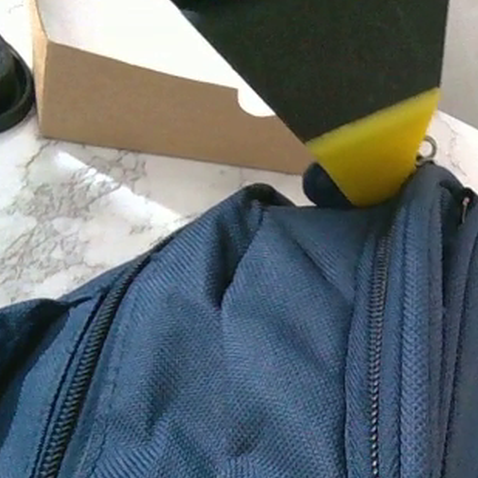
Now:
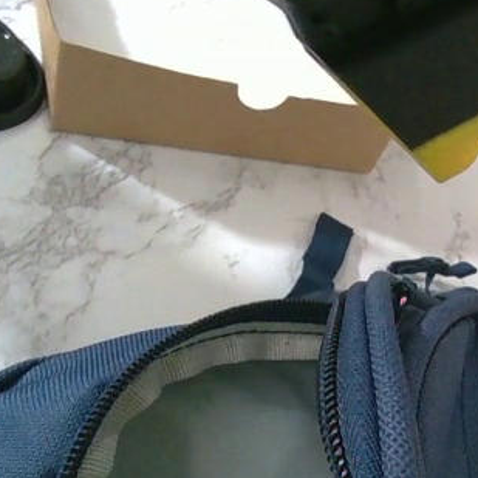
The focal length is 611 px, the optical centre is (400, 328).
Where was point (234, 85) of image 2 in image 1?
[233, 90]
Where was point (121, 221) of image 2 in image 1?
[112, 234]
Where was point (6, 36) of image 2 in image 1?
out of view
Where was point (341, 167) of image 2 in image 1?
hidden
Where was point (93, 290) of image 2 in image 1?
hidden
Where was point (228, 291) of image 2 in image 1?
hidden
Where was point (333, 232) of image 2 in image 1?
hidden
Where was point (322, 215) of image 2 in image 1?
hidden
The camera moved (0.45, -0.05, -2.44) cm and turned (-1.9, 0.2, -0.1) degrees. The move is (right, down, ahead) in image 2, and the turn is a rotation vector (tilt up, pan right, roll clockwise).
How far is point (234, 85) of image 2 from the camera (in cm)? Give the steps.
In image 1: (233, 90)
Lens distortion: small
Without the rotation = (233, 90) rotated by (1.9, -0.2, 0.1) degrees = (229, 66)
Parallax in y = 66 - 85 = -19 px
Pixels from centre = 66 - 328 = -262 px
Depth = (focal length · move down - pixels from centre · move ahead) / parallax = (611 · (-0.05) - (-262) · (-2.44)) / (-19) = (-30.55 - 639.28) / (-19) = -669.83 / (-19) = 35.3 cm
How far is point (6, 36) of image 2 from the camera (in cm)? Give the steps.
In image 1: out of view, so can't triangulate
Estimated depth ≈ 33.2 cm
